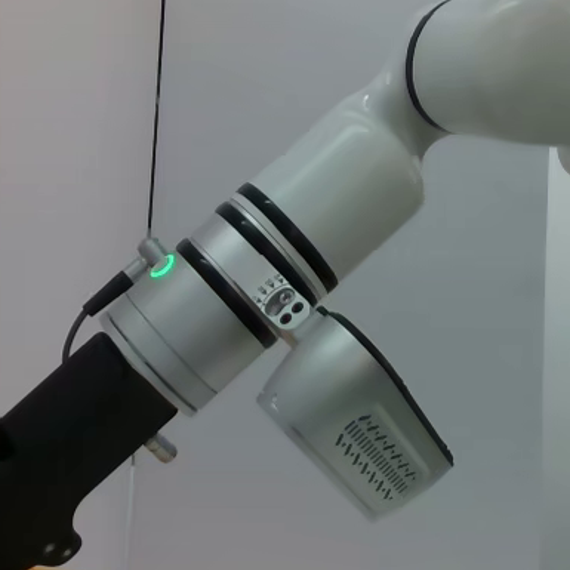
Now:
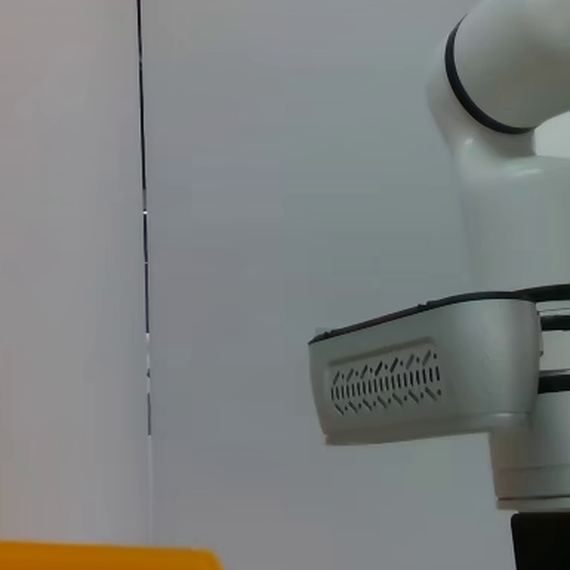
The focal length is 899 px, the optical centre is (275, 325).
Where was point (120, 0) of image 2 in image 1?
[143, 30]
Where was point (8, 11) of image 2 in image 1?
[28, 27]
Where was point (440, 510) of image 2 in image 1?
[425, 569]
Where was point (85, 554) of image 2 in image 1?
out of view
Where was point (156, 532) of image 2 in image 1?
[129, 569]
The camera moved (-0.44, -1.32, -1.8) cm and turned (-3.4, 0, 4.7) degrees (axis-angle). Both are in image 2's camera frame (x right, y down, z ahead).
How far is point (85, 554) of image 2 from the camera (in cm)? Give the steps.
Same point in image 1: out of view, so can't triangulate
Estimated depth ≈ 60.1 cm
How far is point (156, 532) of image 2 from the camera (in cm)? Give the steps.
Same point in image 1: (129, 569)
Lens distortion: small
With the camera's turn undone = (129, 569) rotated by (3.4, 0, -4.7) degrees = (149, 524)
Disparity in y = 524 − 532 = -8 px, too small to triangulate
Estimated depth ≈ 94.8 cm
